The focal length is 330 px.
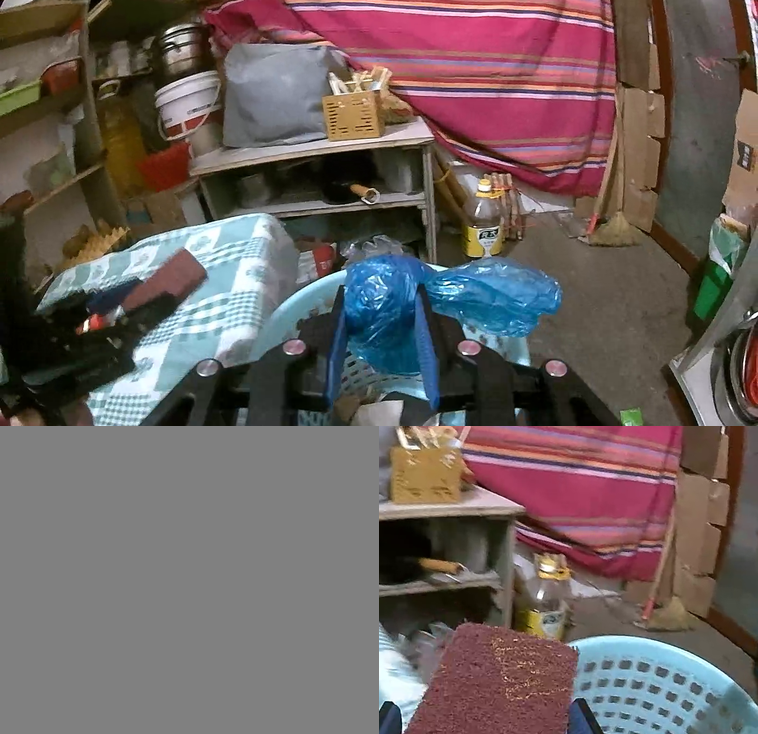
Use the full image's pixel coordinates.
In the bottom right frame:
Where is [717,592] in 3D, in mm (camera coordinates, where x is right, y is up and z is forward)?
(774, -39, 1612)

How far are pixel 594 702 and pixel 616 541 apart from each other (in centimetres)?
114.3

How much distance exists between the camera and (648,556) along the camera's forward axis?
161.6 cm

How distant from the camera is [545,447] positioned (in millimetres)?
1111

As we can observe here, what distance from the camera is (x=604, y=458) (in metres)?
1.255

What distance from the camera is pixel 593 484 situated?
1276mm

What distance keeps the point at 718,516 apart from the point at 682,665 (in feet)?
4.629

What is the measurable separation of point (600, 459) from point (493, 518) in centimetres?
66.4

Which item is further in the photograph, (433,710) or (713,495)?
(713,495)

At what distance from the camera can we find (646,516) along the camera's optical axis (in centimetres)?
150.2

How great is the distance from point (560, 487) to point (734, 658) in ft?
3.500

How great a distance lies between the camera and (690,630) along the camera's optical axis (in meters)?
1.573

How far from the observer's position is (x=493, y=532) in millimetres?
808

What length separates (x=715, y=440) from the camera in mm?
1466

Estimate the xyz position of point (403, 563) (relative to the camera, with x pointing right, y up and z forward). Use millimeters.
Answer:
(-373, 44, 704)

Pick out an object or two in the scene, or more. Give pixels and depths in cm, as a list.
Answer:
- light blue perforated basket (727,713): 31.8 cm

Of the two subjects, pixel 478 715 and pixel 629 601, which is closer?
pixel 478 715

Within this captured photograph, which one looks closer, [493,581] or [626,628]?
[493,581]
